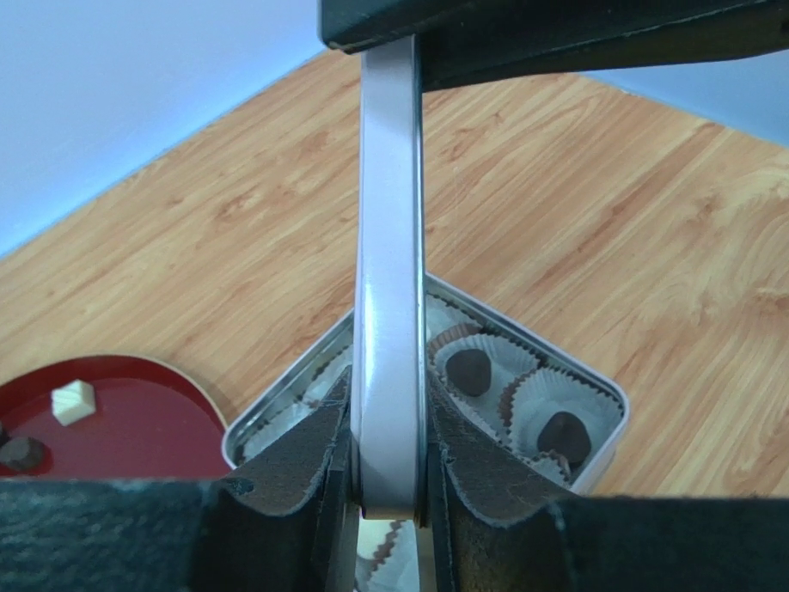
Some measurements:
Q1. In the camera image, which way does the gripper travel when it goes straight from the white cube at (73, 398) over to the chocolate at (471, 363): right or left?
A1. right

Q2. Measuring horizontal pixel position from the image's left edge, is the chocolate at (471, 363) farther from that edge than the white cube at (73, 398)?
A2. yes

